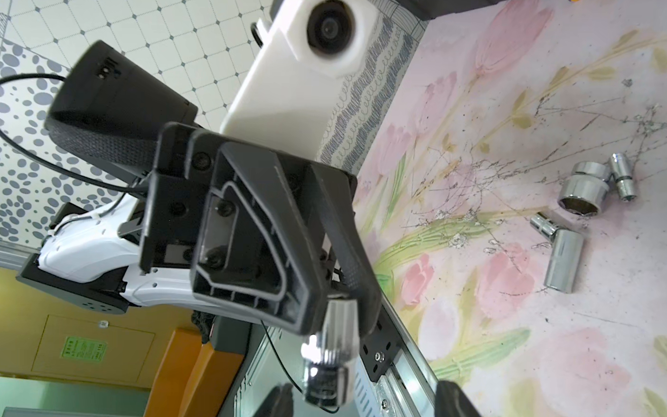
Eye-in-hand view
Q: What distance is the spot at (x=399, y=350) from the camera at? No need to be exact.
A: 0.40 metres
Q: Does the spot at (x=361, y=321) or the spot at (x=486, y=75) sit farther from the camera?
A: the spot at (x=486, y=75)
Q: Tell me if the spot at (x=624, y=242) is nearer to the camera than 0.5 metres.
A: yes
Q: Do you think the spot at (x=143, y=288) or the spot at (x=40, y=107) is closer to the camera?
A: the spot at (x=143, y=288)
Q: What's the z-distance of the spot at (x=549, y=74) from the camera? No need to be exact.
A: 0.33 metres
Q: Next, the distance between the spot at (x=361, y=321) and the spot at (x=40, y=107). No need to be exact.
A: 0.71 metres
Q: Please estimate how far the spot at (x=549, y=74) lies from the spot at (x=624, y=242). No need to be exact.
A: 0.19 metres
